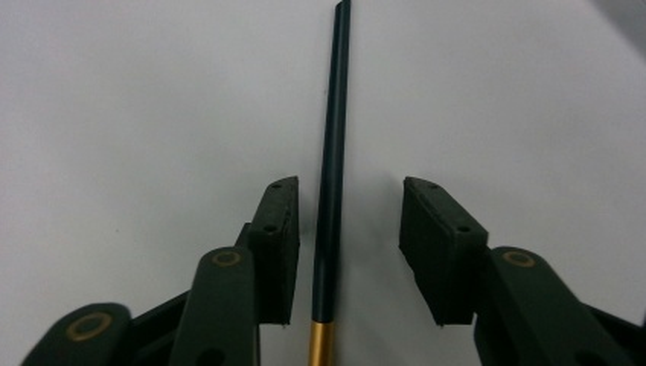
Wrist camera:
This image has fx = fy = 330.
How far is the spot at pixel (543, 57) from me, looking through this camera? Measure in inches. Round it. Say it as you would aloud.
Four inches
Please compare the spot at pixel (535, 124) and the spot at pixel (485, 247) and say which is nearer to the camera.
The spot at pixel (485, 247)
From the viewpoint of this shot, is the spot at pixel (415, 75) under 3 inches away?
No
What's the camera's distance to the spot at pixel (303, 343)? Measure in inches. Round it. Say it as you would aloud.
Four inches
